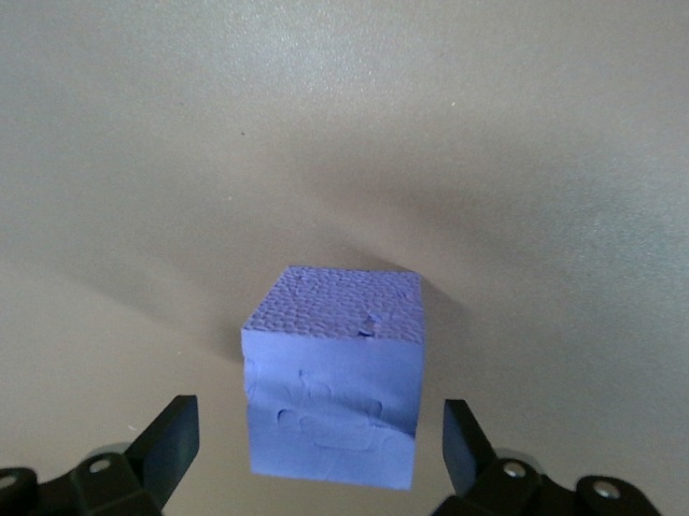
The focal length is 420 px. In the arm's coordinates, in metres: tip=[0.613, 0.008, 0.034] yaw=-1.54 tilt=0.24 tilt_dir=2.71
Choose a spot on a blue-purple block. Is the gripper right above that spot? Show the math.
Blue-purple block: pixel (333, 372)
Where the gripper would land: (321, 420)
Error right in the image ~ 0.008 m
Error up in the image ~ 0.035 m
Image right, in the arm's axes = (cos(yaw), sin(yaw)) = (cos(-1.54), sin(-1.54)) = (0.031, -1.000)
Image up, in the arm's axes = (-sin(yaw), cos(yaw)) = (1.000, 0.031)
Move = error right * image right + error up * image up = 0.008 * (0.031, -1.000) + 0.035 * (1.000, 0.031) = (0.035, -0.007) m
Goal = tip + move = (0.613, 0.008) + (0.035, -0.007) = (0.648, 0.001) m
Length of the move = sqrt(0.035**2 + (-0.007)**2) = 0.036 m
Lined up (within 0.02 m)? 0.036 >= 0.02, so no
